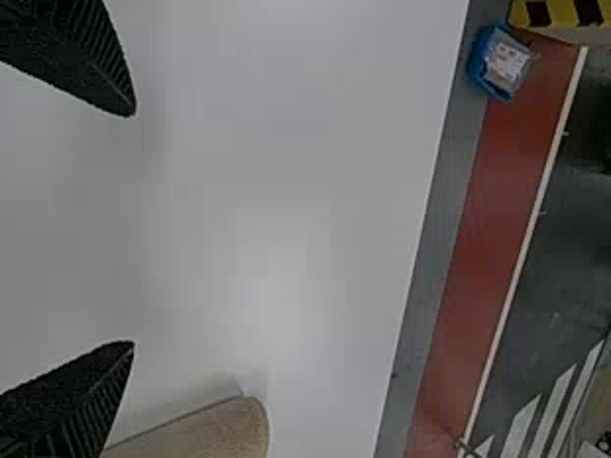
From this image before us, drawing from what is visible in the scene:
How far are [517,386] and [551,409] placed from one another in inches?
57.44

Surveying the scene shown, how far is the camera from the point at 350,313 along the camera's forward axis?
42.8cm

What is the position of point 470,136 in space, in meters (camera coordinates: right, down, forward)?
(0.755, -0.423, 1.938)

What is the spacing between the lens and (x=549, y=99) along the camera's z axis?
2.312 metres

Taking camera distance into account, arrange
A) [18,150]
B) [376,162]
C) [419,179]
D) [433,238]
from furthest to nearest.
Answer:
1. [433,238]
2. [419,179]
3. [376,162]
4. [18,150]

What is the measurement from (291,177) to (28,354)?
20.3 cm

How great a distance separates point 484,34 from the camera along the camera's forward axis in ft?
5.541

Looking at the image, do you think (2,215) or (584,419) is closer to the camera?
(2,215)

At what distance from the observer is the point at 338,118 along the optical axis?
332 mm

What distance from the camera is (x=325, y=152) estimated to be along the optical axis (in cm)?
33.5

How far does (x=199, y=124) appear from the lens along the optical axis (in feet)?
0.863

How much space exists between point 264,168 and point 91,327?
0.153 metres

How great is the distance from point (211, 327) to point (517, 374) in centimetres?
379.2

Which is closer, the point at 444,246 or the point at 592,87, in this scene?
the point at 444,246

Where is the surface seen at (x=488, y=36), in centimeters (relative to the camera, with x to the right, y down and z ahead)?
(72.4, -76.4, 167.1)

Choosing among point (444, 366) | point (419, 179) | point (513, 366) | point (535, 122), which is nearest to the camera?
point (419, 179)

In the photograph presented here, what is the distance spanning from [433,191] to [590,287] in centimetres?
310.9

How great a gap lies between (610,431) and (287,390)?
9379mm

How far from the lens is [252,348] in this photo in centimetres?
35.7

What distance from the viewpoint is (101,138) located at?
23.1 cm

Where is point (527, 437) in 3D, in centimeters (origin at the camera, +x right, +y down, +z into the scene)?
(224.8, 211.0, 426.6)

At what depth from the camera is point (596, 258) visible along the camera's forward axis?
3836mm
